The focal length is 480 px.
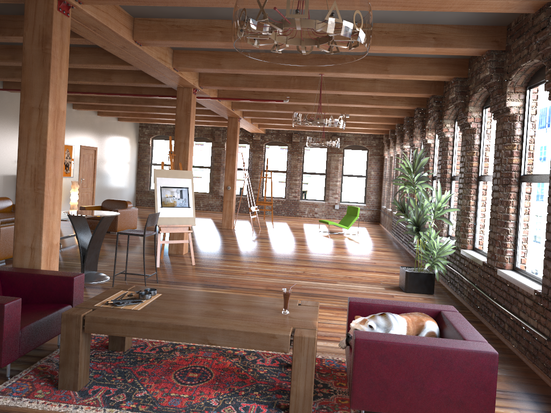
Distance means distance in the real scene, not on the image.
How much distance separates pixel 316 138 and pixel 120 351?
7869mm

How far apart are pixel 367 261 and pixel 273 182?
29.7 ft

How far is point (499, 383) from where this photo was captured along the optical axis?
3.86 meters

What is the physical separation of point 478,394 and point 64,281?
333 centimetres

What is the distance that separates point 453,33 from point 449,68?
1.50 metres

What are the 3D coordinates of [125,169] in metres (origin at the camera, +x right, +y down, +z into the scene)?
(-5.49, -0.54, 17.45)

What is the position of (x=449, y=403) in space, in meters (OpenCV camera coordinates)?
(1.06, 1.33, 2.90)

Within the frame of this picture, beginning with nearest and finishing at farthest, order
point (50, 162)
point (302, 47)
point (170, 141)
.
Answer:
point (302, 47) < point (50, 162) < point (170, 141)

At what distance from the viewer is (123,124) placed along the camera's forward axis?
17.0 m

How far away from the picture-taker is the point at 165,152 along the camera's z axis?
730 inches

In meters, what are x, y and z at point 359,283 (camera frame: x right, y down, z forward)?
(1.28, 1.51, 7.30)

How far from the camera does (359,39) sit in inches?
98.9

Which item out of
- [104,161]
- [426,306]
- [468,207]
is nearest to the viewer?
[426,306]

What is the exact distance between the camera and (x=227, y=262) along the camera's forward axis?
8.32 metres

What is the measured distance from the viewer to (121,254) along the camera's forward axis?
855cm

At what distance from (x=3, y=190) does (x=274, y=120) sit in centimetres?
745

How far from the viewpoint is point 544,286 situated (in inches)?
162

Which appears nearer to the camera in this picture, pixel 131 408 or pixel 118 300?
pixel 131 408

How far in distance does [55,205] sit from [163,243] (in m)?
3.25

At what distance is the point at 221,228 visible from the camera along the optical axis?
43.6ft

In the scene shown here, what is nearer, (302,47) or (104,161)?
(302,47)

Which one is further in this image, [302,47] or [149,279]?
[149,279]

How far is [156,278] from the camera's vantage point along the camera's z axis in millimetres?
6803
